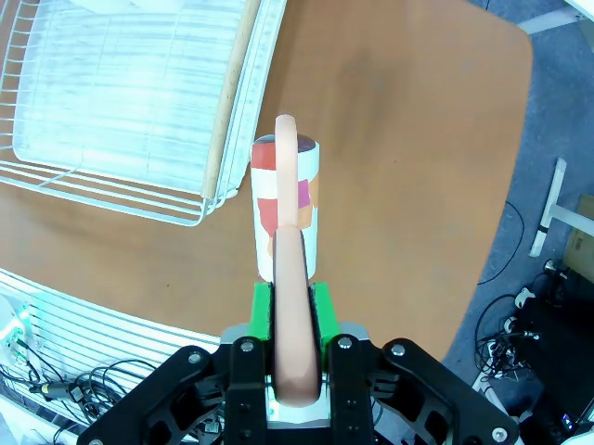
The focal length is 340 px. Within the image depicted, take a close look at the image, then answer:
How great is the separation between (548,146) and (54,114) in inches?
66.28

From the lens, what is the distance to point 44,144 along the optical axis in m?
0.428

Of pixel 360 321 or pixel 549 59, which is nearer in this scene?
pixel 360 321

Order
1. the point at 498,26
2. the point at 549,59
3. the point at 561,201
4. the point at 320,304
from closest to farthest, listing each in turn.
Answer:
the point at 320,304
the point at 498,26
the point at 549,59
the point at 561,201

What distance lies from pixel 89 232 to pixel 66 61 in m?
0.282

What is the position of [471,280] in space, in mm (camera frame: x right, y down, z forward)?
(271, 78, 476)

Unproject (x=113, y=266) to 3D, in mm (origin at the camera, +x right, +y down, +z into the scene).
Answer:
(-293, 58, 481)

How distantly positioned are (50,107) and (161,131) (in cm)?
22.1

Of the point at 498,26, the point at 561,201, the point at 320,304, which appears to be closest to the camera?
the point at 320,304

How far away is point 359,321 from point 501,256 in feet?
3.780

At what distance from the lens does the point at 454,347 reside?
56.67 inches

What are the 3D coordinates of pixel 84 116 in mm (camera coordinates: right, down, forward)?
(-322, -173, 419)

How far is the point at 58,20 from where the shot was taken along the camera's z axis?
373 mm

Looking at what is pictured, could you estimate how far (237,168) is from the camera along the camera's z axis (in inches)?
16.66

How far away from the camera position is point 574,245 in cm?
124.5

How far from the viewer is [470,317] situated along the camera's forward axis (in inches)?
54.91

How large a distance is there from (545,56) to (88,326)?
1.876 m

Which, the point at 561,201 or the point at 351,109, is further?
the point at 561,201

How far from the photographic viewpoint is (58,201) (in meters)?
0.454

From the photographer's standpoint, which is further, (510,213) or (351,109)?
(510,213)

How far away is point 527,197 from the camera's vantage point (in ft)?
4.038

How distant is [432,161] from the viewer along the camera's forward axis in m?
0.431

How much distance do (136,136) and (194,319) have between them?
29.0 cm
